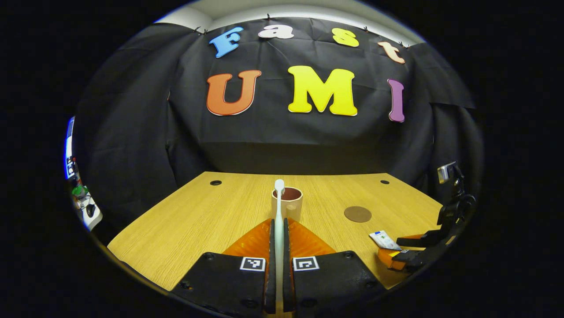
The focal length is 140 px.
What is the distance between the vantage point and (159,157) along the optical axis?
0.507 meters

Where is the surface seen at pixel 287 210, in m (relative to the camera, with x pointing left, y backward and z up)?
(-0.015, -0.268, -0.110)

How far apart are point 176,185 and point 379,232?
88.5 centimetres

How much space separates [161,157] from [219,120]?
0.375 meters

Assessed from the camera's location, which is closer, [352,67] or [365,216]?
[365,216]

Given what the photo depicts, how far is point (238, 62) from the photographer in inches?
21.61

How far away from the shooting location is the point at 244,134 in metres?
0.623

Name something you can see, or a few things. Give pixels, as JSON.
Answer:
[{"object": "toothbrush", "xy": [278, 207]}]

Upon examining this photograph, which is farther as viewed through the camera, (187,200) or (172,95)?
(172,95)

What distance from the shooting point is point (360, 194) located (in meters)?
0.447

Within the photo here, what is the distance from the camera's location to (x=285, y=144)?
61.8cm

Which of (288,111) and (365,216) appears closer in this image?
(365,216)

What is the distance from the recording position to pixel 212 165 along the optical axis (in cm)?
67.0

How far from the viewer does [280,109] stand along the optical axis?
0.597 m

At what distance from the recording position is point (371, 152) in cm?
62.8

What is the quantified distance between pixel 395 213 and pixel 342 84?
65.8 cm

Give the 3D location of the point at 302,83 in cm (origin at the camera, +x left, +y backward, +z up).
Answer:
(-10.0, -55.9, 41.4)

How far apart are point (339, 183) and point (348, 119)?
1.096 ft
